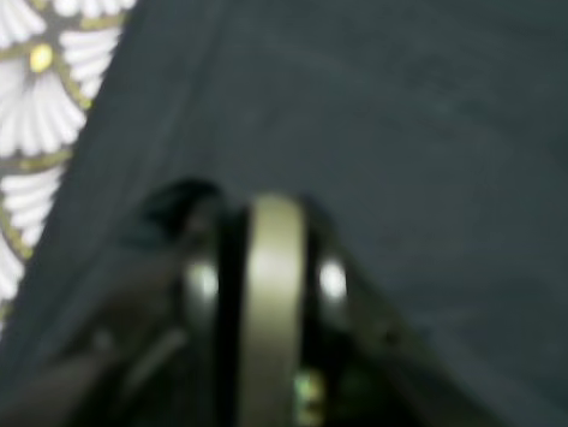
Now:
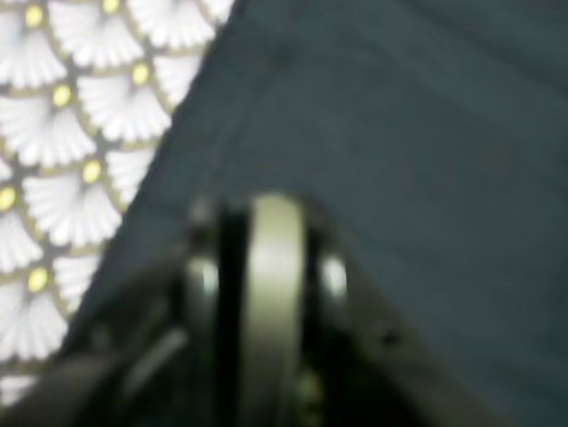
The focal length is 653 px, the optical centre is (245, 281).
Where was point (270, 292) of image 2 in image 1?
moved
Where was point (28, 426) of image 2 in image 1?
on the gripper
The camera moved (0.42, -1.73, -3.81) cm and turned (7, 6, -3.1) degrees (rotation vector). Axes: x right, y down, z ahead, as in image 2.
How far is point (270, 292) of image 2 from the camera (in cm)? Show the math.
Same point in image 1: it moved, so can't triangulate
Depth ≈ 9.9 cm
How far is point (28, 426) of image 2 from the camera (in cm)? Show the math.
Same point in image 1: it moves with the camera, so can't triangulate
Depth ≈ 7.0 cm
